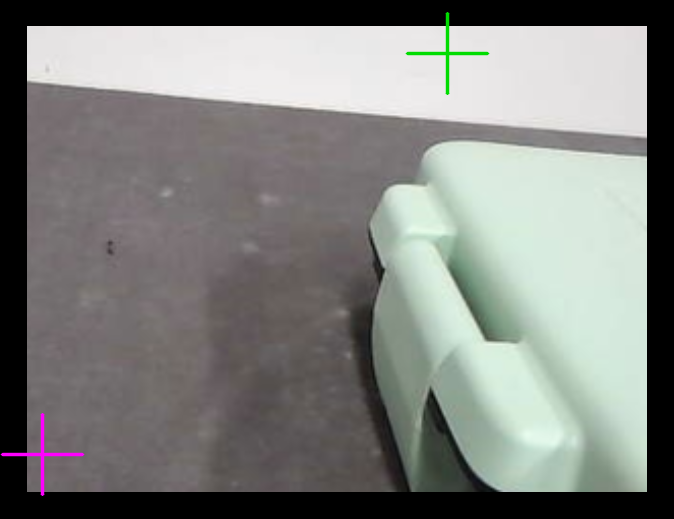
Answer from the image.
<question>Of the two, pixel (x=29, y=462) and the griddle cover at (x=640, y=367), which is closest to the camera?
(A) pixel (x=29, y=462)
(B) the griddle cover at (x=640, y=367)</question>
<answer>B</answer>
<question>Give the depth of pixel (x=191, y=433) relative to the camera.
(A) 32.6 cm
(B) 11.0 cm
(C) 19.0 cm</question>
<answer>A</answer>
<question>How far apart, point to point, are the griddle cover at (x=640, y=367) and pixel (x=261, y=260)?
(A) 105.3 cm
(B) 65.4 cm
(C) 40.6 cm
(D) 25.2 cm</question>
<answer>D</answer>
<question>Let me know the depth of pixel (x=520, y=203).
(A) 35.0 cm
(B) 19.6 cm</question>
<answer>A</answer>
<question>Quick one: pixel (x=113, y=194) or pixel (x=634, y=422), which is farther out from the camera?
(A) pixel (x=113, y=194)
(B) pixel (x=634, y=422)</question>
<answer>A</answer>
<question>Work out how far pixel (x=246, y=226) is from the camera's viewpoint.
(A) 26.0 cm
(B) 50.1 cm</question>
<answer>B</answer>
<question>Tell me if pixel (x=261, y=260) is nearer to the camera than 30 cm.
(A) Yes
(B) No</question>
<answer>B</answer>
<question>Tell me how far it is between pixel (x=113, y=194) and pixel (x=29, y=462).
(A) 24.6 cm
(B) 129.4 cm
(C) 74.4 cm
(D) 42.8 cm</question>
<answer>A</answer>
